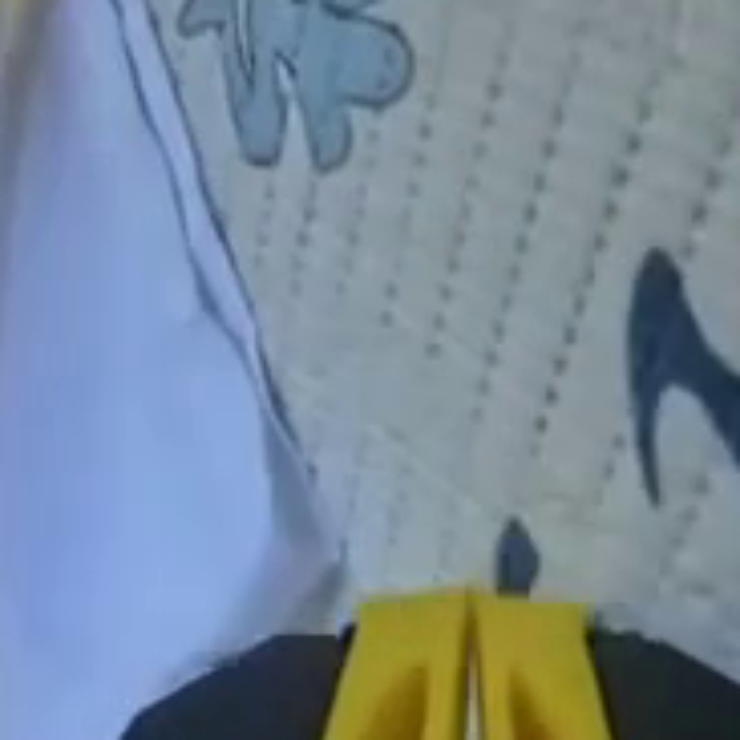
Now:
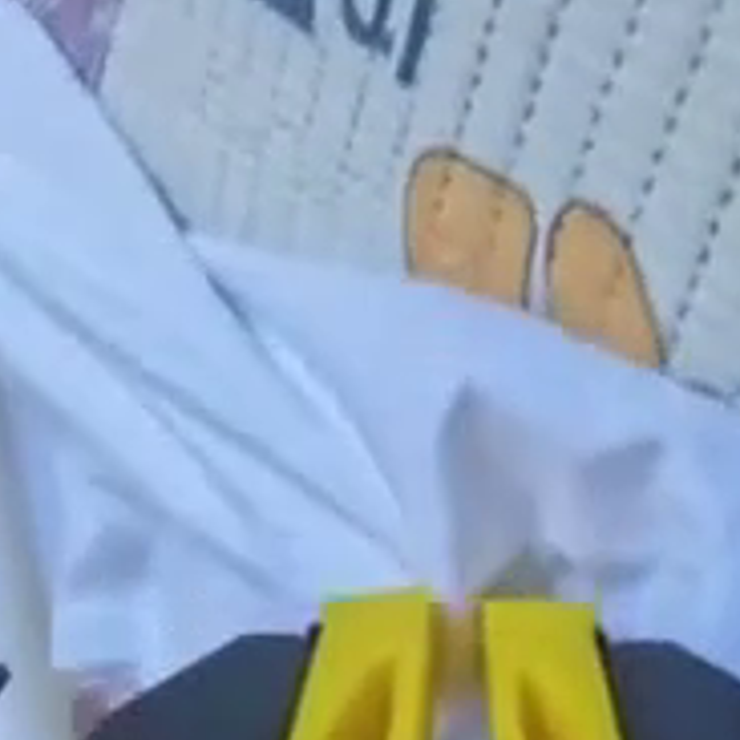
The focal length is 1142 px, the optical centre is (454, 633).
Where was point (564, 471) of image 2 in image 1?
out of view
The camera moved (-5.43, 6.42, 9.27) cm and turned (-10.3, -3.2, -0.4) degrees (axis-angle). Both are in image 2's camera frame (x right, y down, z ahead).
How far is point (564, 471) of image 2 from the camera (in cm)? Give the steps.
Same point in image 1: out of view, so can't triangulate
Depth by eye ≈ 15.9 cm
